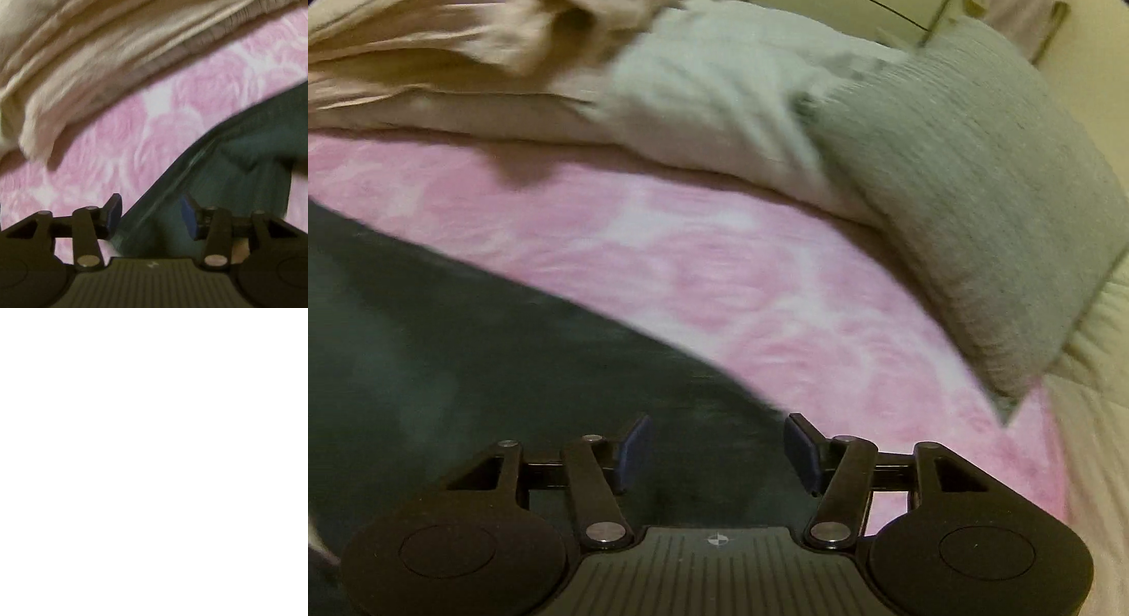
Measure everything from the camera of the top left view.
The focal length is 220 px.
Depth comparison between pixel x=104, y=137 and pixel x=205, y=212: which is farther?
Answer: Of pixel x=104, y=137 and pixel x=205, y=212, the camera is farther from pixel x=104, y=137.
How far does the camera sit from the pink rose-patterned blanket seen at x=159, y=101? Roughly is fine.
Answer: The pink rose-patterned blanket seen at x=159, y=101 lies at roughly 35 cm from the camera.
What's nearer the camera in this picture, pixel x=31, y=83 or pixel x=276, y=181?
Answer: In the comparison between pixel x=31, y=83 and pixel x=276, y=181, the closer to the camera is pixel x=276, y=181.
